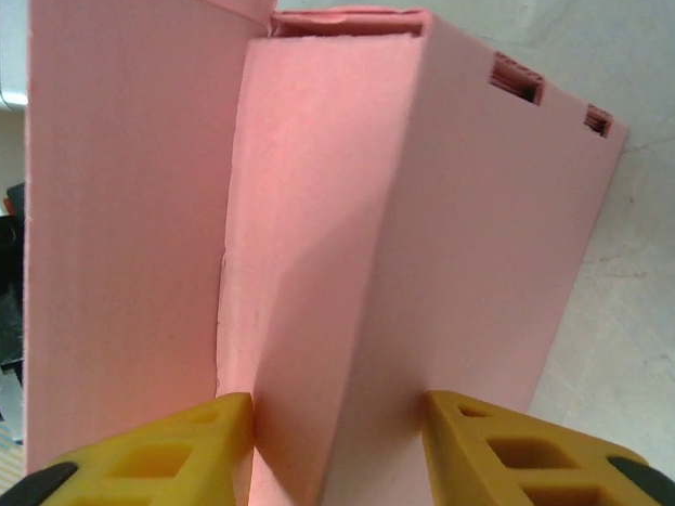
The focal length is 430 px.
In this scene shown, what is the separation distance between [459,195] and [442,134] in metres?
0.013

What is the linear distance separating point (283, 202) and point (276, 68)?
2.4 cm

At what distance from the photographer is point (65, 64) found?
65 mm

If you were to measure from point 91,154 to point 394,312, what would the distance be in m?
0.058

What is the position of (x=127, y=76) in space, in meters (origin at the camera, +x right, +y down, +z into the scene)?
(-0.035, -0.030, 0.071)

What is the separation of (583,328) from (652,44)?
0.278ft

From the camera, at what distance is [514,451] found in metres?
0.072

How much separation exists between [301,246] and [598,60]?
118 millimetres

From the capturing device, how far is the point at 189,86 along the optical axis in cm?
7.8

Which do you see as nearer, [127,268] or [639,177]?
[127,268]

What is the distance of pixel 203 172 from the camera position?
3.34 inches

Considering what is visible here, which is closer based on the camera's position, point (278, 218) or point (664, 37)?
point (278, 218)

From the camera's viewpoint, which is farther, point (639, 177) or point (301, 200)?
point (639, 177)

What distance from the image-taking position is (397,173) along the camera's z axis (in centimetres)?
6.3

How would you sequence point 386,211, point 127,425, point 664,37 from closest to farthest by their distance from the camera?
point 386,211 < point 127,425 < point 664,37

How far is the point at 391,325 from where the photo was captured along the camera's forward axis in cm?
7.5

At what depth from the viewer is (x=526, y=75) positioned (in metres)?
0.079

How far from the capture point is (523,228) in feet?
0.325

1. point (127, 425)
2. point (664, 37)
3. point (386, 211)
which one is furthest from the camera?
point (664, 37)

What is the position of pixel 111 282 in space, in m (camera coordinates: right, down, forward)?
(-0.043, 0.006, 0.079)

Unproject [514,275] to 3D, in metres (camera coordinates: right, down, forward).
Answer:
(0.043, 0.006, 0.104)

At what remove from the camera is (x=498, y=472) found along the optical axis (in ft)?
0.196
